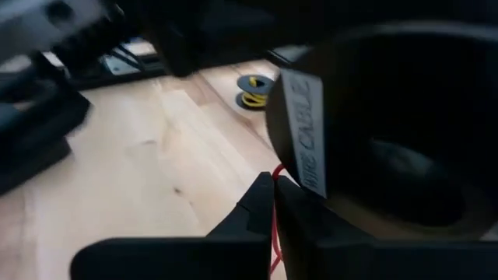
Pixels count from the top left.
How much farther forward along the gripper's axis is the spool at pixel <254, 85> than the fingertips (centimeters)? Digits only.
33.1
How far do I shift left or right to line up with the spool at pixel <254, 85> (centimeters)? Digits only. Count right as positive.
-0.4
